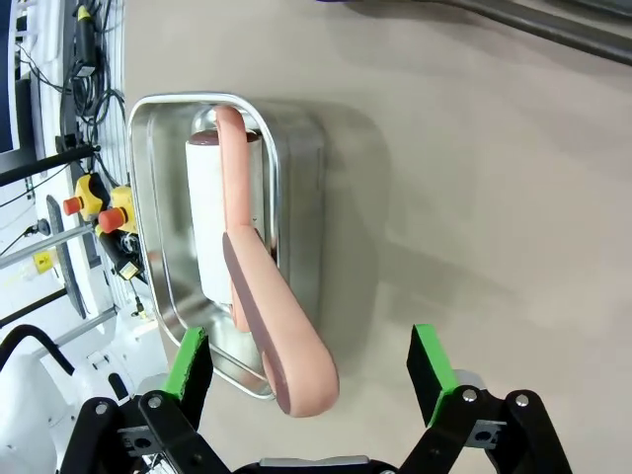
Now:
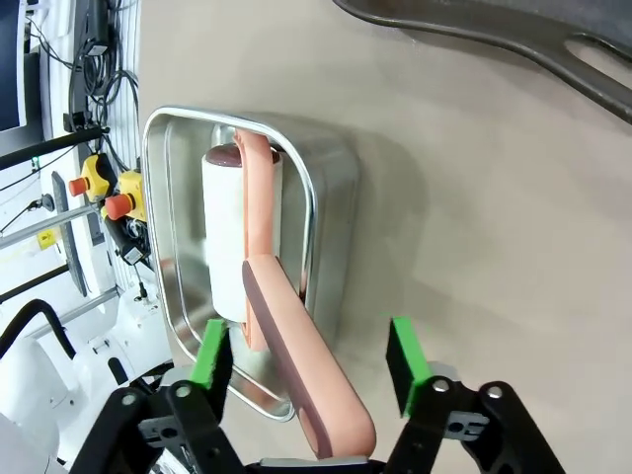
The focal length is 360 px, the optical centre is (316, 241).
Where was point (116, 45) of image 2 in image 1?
[103, 66]
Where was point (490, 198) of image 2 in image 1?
[449, 150]
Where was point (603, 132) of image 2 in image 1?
[549, 72]
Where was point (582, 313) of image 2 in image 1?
[558, 255]
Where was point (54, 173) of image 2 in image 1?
[49, 197]
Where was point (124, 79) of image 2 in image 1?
[113, 98]
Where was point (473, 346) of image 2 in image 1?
[453, 304]
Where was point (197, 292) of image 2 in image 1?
[185, 284]
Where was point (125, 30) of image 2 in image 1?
[112, 51]
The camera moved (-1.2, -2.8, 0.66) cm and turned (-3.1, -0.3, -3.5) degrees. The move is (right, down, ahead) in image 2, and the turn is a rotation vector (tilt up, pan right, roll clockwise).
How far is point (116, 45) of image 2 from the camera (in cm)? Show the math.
Match in image 1: (103, 66)
Lens distortion: too large to triangulate
Estimated depth ≈ 53.3 cm
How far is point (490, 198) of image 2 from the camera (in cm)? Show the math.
Match in image 1: (449, 150)
Lens distortion: too large to triangulate
Estimated depth ≈ 14.7 cm
